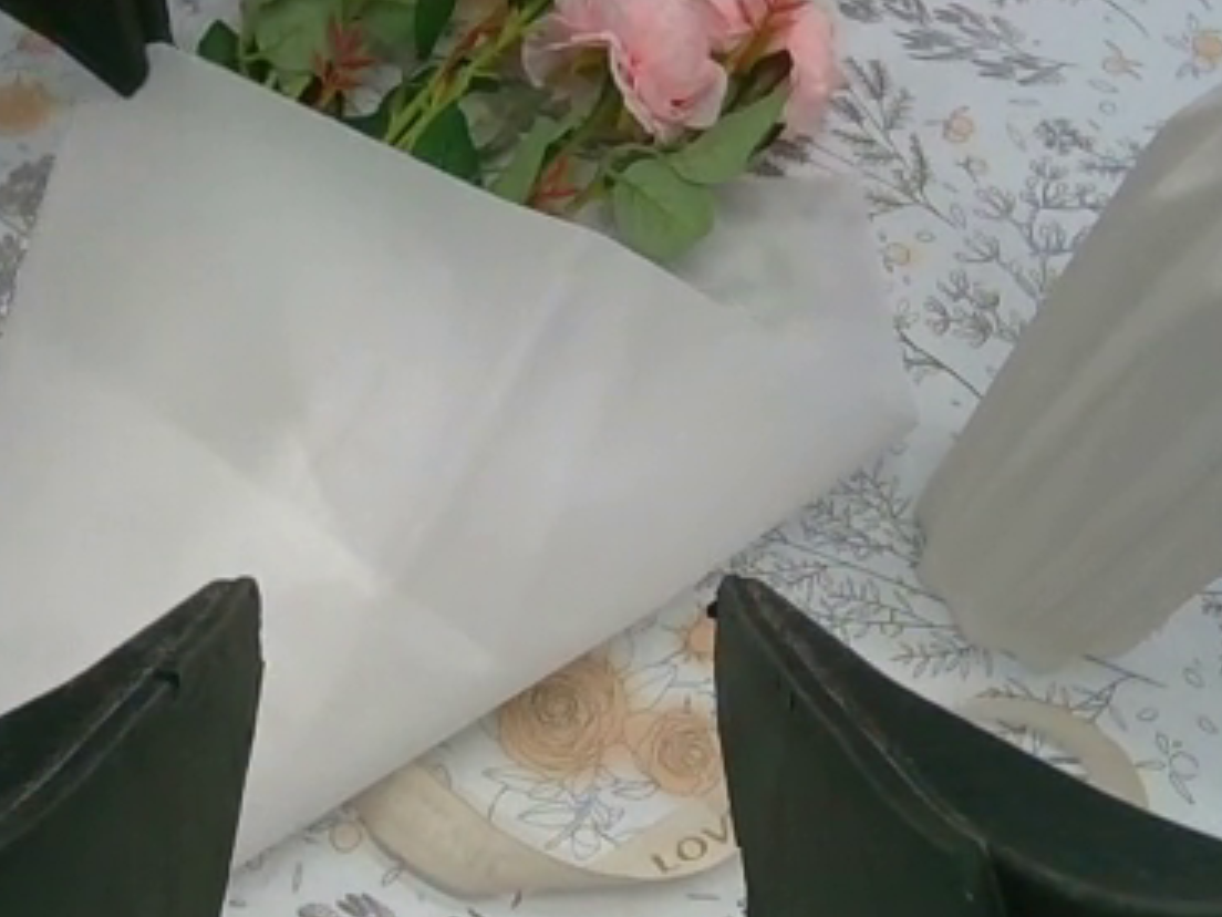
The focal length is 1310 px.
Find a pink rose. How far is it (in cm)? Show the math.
Position in the image: (645, 31)
Edges: (551, 10), (726, 91)
Span in the image = √((726 - 551)² + (91 - 10)²) = 193 px
Actual span ≈ 6.9 cm
Distance = focal length × actual span / span in the image = 1310 × 6.9 / 193 = 46.8 cm
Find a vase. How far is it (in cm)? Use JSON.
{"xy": [1140, 446], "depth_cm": 29.8}
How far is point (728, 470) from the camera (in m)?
0.391
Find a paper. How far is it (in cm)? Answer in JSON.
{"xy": [313, 370], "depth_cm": 38.8}
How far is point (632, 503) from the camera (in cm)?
38.3
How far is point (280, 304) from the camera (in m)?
0.399
